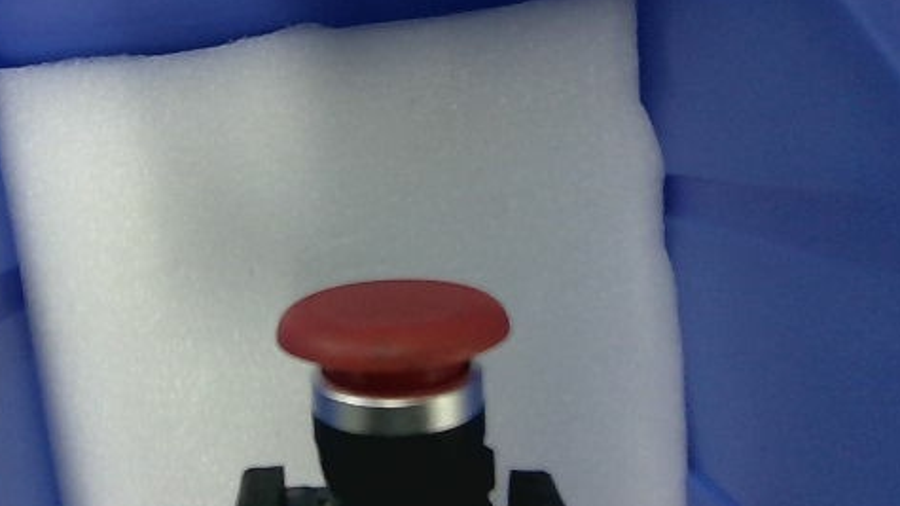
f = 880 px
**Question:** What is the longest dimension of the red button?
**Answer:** It comes to about 0.037 m.

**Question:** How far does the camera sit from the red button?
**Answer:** About 0.134 m.

